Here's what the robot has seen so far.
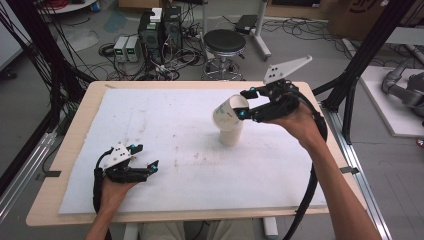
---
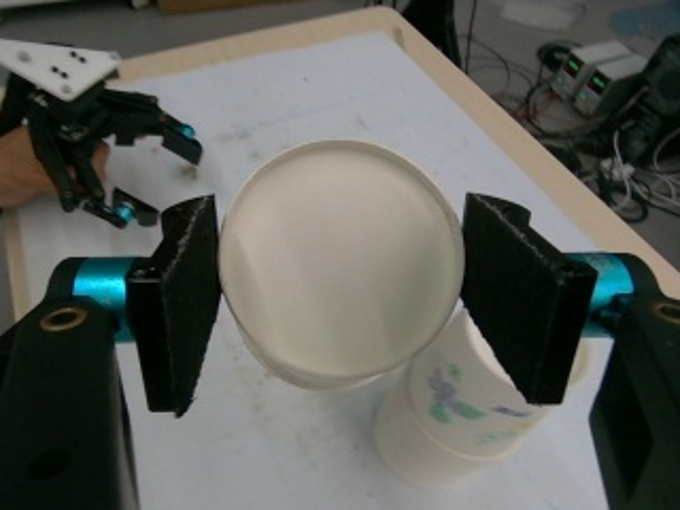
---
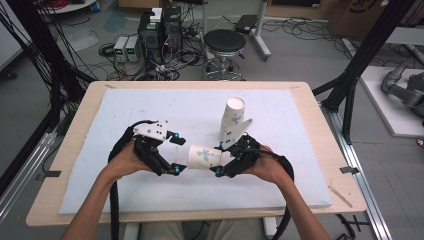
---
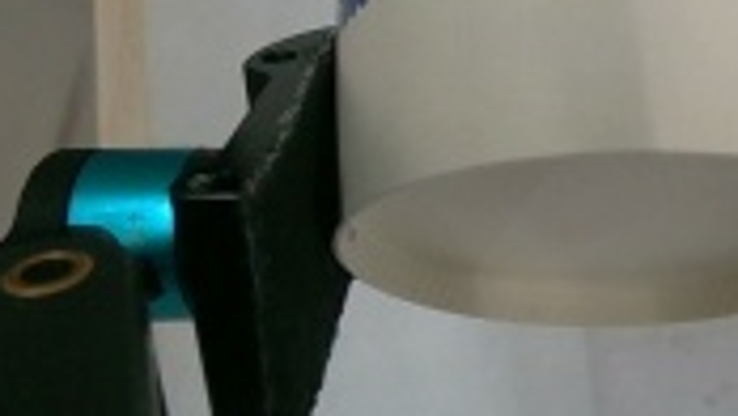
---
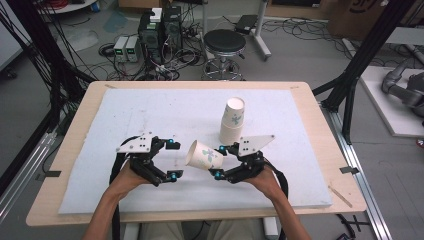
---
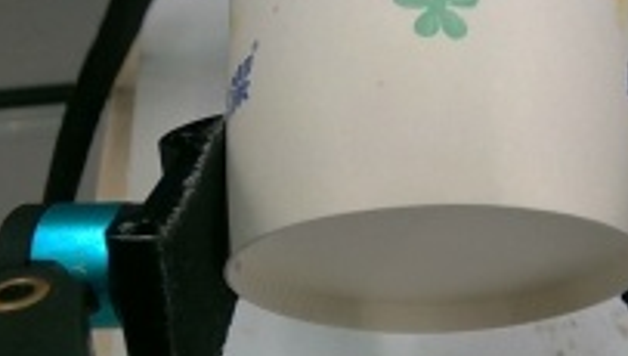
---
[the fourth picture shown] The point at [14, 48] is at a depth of 16 inches.
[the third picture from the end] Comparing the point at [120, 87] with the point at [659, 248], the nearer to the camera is the point at [659, 248].
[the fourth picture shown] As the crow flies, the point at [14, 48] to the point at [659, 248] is 14 inches.
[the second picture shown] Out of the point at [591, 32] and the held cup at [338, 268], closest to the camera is the held cup at [338, 268].
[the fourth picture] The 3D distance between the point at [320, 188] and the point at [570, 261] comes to 1 inch.
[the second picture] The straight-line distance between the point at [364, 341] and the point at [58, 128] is 14 inches.
